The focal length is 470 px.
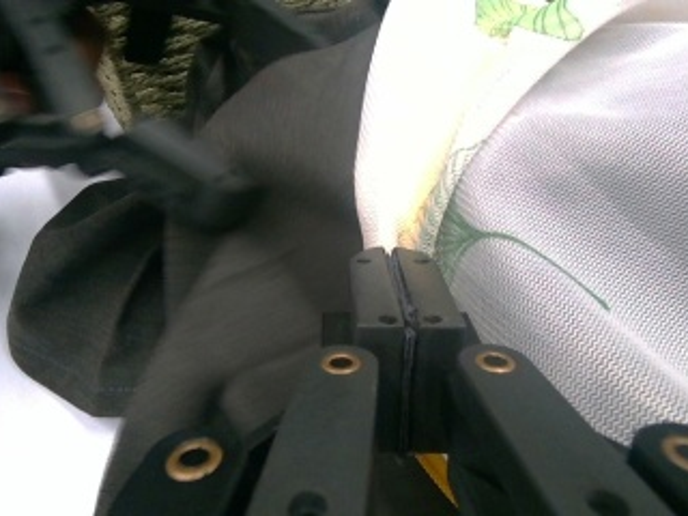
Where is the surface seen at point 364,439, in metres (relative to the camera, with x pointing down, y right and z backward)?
(0.022, 0.002, -0.056)

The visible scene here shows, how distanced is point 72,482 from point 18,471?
23mm

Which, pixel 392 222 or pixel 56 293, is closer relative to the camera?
pixel 392 222

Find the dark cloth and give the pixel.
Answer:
(256, 237)

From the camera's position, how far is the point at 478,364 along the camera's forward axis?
0.231ft

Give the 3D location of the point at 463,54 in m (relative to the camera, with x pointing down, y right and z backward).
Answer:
(-0.076, 0.045, -0.174)

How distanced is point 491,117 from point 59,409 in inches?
8.36

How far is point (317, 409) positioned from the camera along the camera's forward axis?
2.41 inches

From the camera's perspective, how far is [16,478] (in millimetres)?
182

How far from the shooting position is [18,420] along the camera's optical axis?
0.197 m

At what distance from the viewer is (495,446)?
5.8 cm

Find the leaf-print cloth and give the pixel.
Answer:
[624,183]

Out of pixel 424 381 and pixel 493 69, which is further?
pixel 493 69

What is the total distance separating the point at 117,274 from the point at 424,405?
19.5 cm

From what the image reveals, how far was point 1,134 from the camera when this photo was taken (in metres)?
0.142

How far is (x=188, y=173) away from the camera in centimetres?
16.5

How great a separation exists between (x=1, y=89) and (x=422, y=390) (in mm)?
152

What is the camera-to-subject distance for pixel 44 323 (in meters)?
0.217

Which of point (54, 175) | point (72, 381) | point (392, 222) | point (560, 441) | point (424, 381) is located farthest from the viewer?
point (54, 175)
